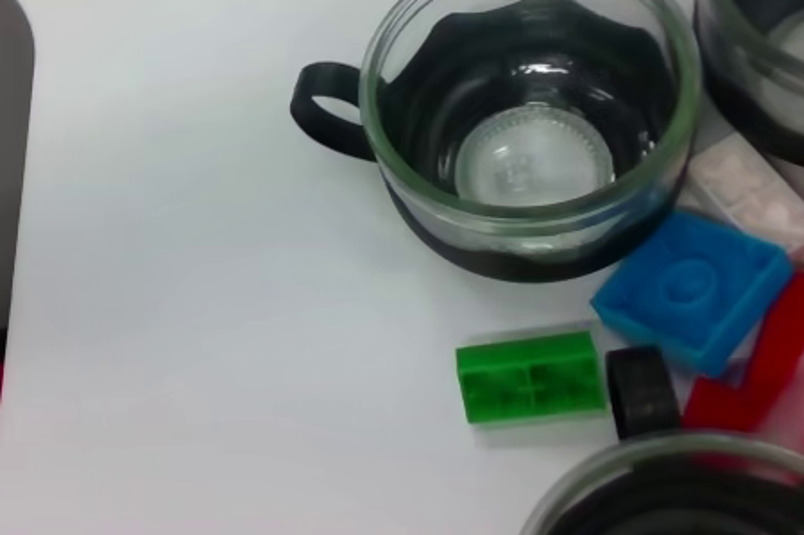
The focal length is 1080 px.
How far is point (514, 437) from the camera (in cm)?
26.2
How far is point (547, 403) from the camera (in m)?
0.257
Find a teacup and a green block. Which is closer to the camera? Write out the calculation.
Teacup: at (527, 111), depth ≈ 30.0 cm
Green block: at (527, 374), depth ≈ 25.5 cm
Comparison: 25.5 < 30.0
Answer: green block
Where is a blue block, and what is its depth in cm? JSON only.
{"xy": [692, 290], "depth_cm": 25.6}
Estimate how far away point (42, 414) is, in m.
0.298
